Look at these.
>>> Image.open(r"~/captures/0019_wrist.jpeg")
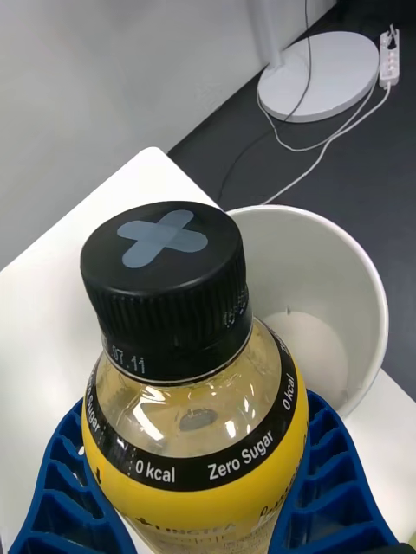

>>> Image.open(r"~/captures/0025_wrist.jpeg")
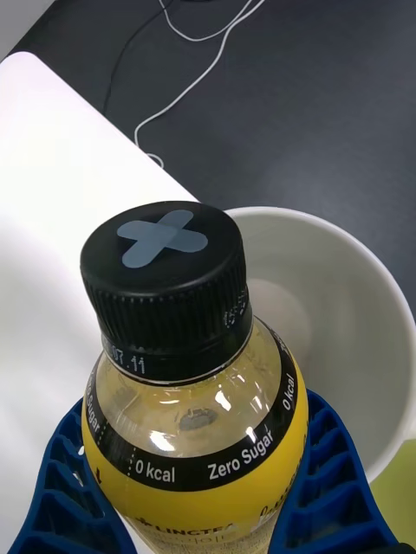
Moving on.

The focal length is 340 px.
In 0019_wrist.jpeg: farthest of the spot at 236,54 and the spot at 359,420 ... The spot at 236,54
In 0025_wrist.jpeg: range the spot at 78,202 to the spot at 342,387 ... 43 cm
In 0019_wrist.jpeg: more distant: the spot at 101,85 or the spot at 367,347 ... The spot at 101,85
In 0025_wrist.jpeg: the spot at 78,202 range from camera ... 51 cm
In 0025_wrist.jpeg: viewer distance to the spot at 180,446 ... 9 cm
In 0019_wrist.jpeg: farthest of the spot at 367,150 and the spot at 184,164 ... The spot at 184,164
